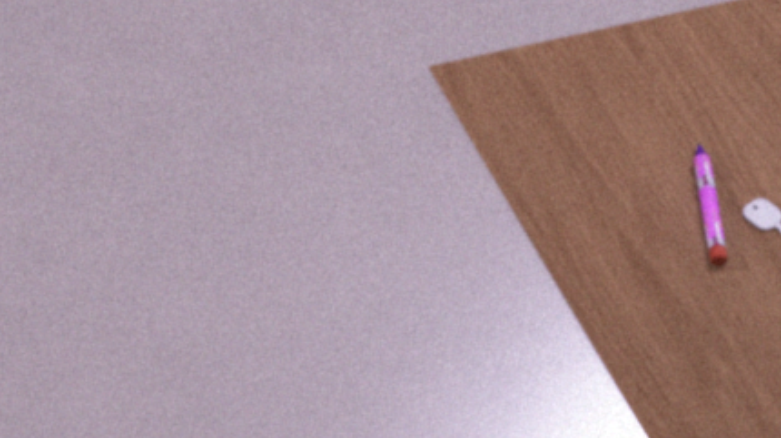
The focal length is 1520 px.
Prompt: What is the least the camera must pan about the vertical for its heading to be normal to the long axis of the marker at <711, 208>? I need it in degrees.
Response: 90

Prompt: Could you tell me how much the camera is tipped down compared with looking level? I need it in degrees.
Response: 48

